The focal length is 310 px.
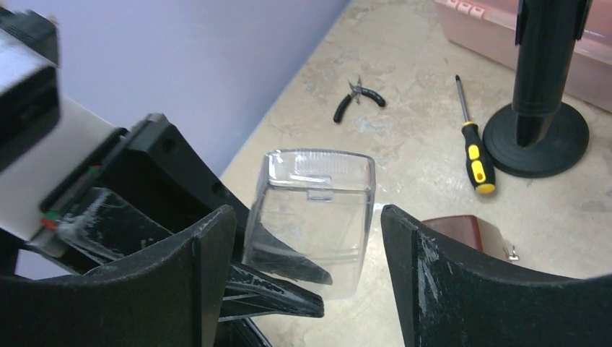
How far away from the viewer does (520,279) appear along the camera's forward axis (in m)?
0.062

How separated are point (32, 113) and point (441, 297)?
14.3cm

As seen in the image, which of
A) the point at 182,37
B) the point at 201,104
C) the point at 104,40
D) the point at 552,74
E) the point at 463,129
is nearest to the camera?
the point at 552,74

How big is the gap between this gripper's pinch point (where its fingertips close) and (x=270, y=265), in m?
0.032

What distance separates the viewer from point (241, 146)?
702mm

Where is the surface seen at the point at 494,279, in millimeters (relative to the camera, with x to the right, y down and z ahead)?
(36, 20, 62)

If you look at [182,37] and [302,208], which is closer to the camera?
[302,208]

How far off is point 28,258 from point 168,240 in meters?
0.605

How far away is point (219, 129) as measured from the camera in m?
0.650

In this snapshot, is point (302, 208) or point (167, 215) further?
point (167, 215)

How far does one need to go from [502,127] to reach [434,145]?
0.087 meters

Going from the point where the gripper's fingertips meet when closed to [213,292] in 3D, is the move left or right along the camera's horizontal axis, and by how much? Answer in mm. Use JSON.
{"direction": "left", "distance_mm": 35}

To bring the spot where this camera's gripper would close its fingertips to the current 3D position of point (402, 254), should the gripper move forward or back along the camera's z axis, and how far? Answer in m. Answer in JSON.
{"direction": "back", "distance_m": 0.032}

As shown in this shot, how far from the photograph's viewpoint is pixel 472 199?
397 mm

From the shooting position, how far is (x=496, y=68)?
453mm

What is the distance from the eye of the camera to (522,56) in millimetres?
224

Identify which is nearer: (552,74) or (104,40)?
(552,74)

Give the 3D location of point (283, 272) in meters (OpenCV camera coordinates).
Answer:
(-0.014, 0.046, 0.153)

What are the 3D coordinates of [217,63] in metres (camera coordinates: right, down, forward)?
(-0.178, -0.216, 0.590)

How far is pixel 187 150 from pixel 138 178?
0.025 m

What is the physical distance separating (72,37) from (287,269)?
49.8 centimetres

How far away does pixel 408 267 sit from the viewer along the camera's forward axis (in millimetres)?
110

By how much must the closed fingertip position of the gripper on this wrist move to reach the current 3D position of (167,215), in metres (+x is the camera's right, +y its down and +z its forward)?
(-0.070, 0.003, 0.007)

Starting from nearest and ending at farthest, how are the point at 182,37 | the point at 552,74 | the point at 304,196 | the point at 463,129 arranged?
1. the point at 304,196
2. the point at 552,74
3. the point at 463,129
4. the point at 182,37

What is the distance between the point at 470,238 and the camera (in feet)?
0.657

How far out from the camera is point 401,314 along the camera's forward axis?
0.391 ft

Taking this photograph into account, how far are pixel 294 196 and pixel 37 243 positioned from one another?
10.3 cm
